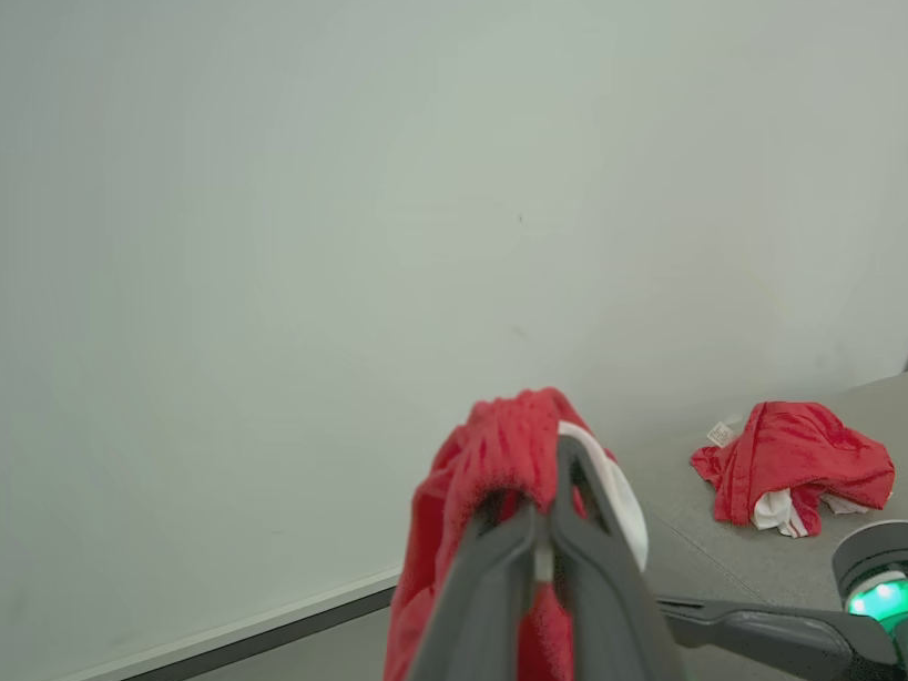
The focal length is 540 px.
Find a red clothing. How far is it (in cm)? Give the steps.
Pixel: (797, 450)
Edge pixels: (715, 498), (867, 437)
Size in pixels = √((867 − 715)² + (498 − 437)²) = 164 px
Physical size ≈ 18.1 cm
Depth = focal length × physical size ÷ size in pixels = 540 × 18.1 ÷ 164 = 59.6 cm
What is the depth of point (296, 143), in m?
0.538
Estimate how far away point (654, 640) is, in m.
0.065
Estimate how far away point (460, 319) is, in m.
0.726
